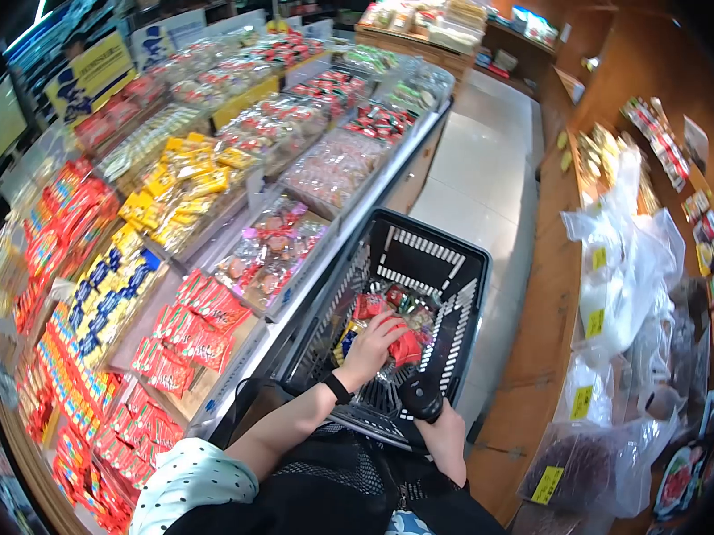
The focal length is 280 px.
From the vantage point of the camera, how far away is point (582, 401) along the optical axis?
0.524m

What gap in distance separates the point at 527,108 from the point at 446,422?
15.853ft

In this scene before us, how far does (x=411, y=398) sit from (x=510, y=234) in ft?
6.143

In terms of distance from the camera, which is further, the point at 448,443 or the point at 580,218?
the point at 580,218

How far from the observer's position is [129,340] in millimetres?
407

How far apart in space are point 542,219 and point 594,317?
131.0 cm

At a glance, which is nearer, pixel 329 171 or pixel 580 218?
pixel 329 171

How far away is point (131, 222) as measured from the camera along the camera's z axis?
1.456ft

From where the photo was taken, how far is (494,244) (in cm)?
178.7

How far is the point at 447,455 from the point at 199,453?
0.320 metres

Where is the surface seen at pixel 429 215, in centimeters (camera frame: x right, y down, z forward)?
(46.2, -33.0, 168.2)

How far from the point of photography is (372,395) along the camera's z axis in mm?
667

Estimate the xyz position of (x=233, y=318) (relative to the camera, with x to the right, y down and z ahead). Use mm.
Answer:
(-257, 107, 526)

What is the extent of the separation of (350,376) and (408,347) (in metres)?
0.116

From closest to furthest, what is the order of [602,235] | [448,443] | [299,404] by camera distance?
[448,443], [299,404], [602,235]

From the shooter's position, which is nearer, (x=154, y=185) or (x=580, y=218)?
(x=154, y=185)

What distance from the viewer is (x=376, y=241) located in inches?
28.25

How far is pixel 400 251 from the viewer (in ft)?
2.376

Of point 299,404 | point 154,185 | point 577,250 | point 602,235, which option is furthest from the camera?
point 577,250

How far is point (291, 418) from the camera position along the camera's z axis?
33.8cm

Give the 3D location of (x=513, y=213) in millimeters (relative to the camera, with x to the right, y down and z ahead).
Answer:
(1274, -441, 1939)

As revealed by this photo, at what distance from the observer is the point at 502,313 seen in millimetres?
1482

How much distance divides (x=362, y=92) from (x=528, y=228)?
5.575 ft
